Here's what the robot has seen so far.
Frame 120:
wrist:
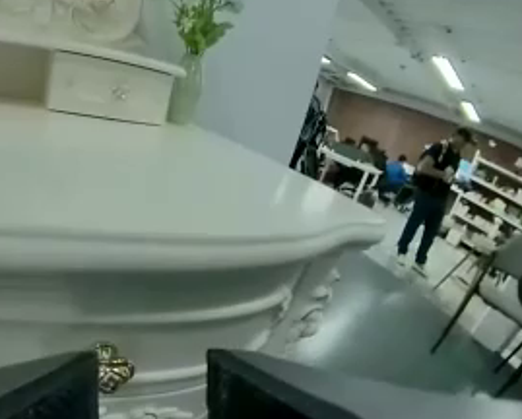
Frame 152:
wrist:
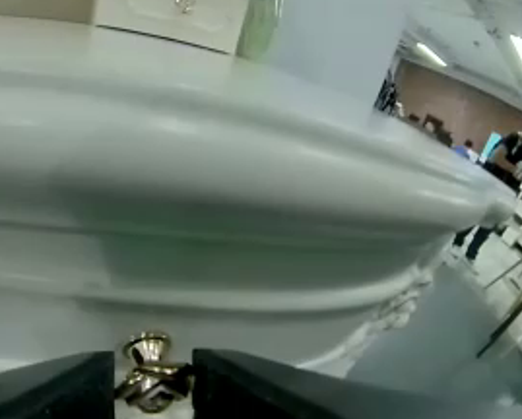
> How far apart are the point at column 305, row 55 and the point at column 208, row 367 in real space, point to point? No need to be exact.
61 cm
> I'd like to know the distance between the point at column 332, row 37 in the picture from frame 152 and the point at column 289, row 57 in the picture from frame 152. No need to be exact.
12 cm
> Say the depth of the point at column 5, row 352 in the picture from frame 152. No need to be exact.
8 cm
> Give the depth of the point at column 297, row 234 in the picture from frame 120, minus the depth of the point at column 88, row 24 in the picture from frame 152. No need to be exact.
-4 cm
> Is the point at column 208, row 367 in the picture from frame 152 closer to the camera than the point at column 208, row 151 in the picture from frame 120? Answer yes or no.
yes
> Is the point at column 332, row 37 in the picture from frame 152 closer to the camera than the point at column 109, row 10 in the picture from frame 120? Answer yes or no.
no
